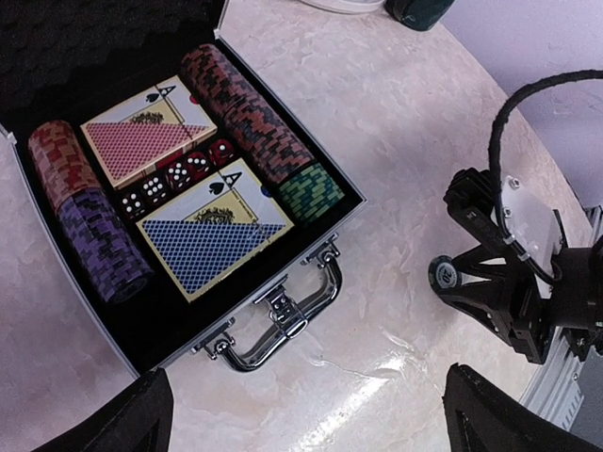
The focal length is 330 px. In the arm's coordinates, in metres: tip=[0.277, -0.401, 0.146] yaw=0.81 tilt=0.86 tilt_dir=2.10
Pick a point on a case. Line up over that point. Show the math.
Case: at (76, 56)
Where the gripper would land: (248, 368)
Offset right in the picture ≈ -0.150 m
Offset up in the picture ≈ 0.200 m
Picture right, in the arm's axes = (cos(yaw), sin(yaw)) = (cos(0.81), sin(0.81)) = (0.689, 0.724)
Picture up, in the arm's axes = (-sin(yaw), cos(yaw)) = (-0.724, 0.689)
Move = offset right · picture right + offset up · picture up = -0.150 · (0.689, 0.724) + 0.200 · (-0.724, 0.689) = (-0.248, 0.029) m
Goal = tip + move = (0.277, -0.401) + (-0.248, 0.029) = (0.029, -0.372) m
Length of the move = √((-0.248)² + 0.029²) = 0.250 m
Lined up before moving (within 0.02 m)? 0.250 ≥ 0.02, so no
